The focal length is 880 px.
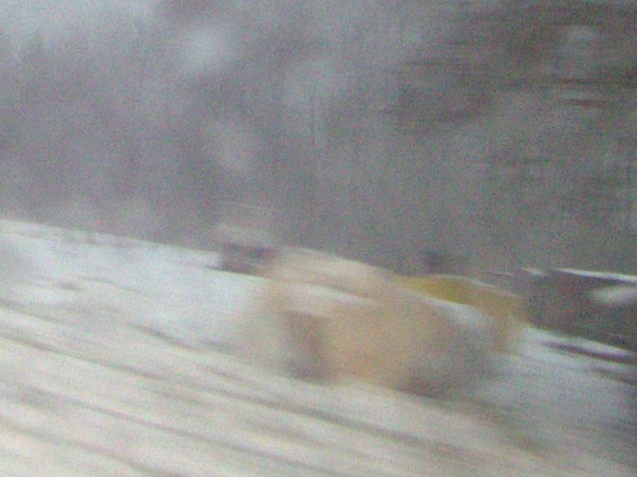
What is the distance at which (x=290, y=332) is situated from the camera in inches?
359

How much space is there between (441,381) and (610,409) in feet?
7.67

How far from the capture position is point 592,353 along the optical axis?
19.1m

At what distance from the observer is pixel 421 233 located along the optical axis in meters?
9.00

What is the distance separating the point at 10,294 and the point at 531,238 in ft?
28.6

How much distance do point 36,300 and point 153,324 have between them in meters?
1.45

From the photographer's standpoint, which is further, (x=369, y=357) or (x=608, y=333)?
(x=608, y=333)

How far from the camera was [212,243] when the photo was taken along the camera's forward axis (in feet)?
90.3

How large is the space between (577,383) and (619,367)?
509 centimetres

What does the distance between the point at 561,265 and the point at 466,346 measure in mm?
8089

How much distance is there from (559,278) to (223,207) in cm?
2545

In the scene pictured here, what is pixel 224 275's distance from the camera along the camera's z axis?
23.8 meters

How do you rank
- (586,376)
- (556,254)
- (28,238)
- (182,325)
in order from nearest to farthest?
(556,254) → (182,325) → (586,376) → (28,238)

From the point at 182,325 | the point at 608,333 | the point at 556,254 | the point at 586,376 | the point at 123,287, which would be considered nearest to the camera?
the point at 556,254

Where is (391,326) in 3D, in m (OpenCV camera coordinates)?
(0.66, 0.81, 9.05)

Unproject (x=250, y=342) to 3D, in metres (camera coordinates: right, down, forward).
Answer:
(-0.71, 1.01, 9.07)

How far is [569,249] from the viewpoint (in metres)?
2.41

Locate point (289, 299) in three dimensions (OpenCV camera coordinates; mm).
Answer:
(-311, 575, 8923)

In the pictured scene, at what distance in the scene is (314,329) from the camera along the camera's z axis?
28.9ft

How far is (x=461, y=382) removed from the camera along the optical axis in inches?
405

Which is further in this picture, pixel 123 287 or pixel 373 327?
pixel 123 287

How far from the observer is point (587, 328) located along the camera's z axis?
1803 centimetres

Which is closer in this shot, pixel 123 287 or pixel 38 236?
pixel 123 287
